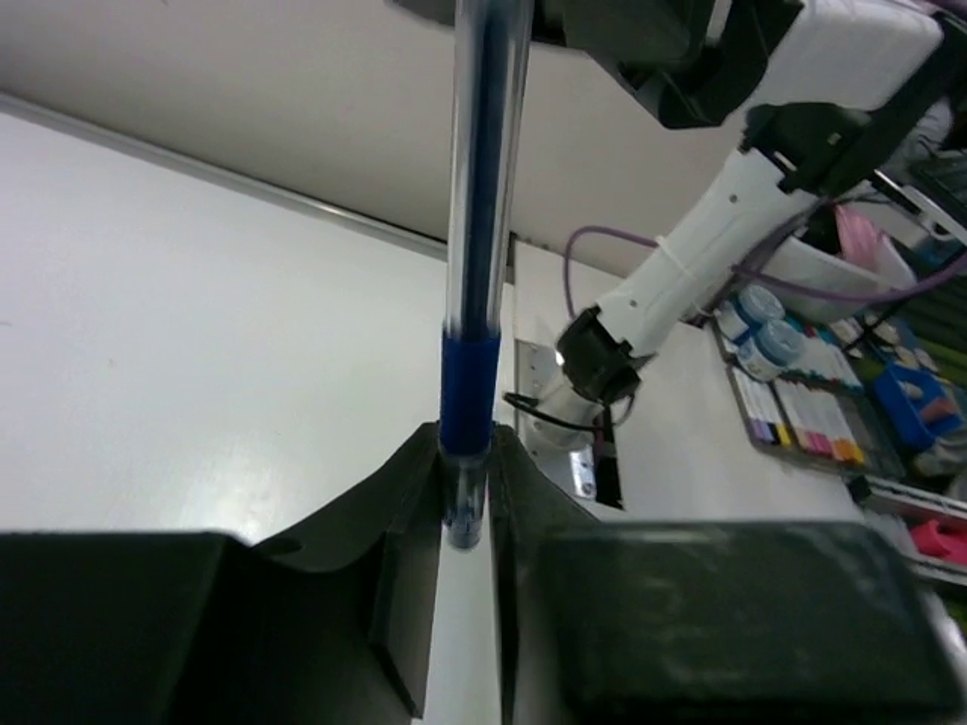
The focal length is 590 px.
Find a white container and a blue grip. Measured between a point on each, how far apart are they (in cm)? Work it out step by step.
White container: pixel (797, 263), depth ≈ 92.1 cm
Blue grip: pixel (469, 385), depth ≈ 11.2 cm
Gap in the image plane ≈ 51.1 cm
Depth gap = 92.1 − 11.2 = 80.9 cm
Distance = √(gap in the image plane² + depth gap²) = √(51.1² + 80.9²) = 95.7 cm
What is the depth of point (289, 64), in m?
0.70
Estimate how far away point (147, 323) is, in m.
0.56
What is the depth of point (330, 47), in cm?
68.5
